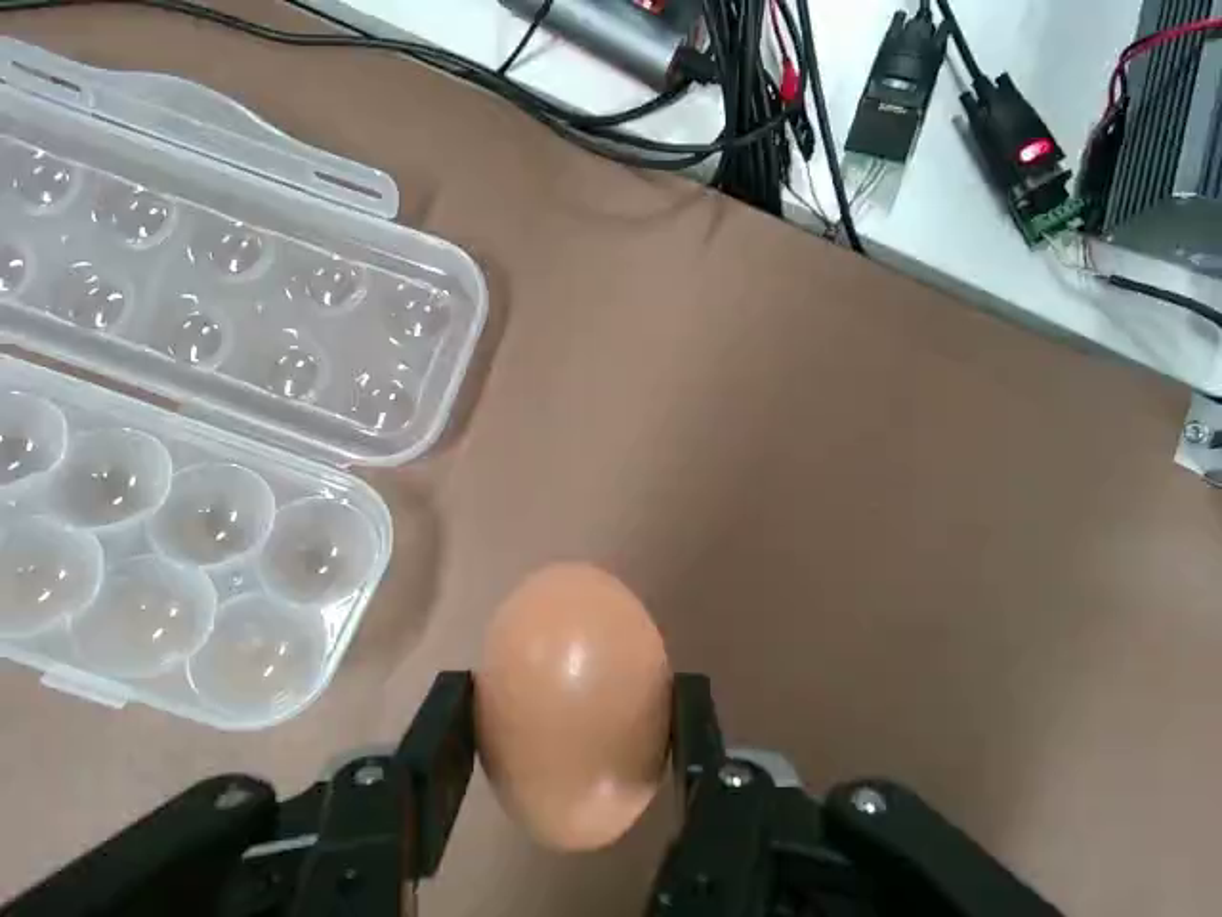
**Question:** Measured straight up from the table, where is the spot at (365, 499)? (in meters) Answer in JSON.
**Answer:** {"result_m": 0.015}

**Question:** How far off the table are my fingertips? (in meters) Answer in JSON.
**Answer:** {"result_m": 0.190}

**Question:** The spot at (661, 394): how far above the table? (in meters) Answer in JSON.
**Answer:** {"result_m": 0.000}

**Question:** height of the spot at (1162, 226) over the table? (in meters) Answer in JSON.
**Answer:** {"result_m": 0.026}

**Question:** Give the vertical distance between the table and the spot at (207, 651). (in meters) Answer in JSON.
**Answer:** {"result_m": 0.033}

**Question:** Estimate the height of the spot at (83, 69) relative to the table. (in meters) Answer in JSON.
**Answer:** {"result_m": 0.000}

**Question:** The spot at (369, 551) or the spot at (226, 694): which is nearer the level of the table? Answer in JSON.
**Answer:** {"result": "spot at (369, 551)"}

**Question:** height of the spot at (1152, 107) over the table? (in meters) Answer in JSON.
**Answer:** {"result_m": 0.026}

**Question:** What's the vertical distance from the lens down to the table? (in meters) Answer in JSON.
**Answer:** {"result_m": 0.351}

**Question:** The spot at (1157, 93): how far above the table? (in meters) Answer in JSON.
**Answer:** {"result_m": 0.024}

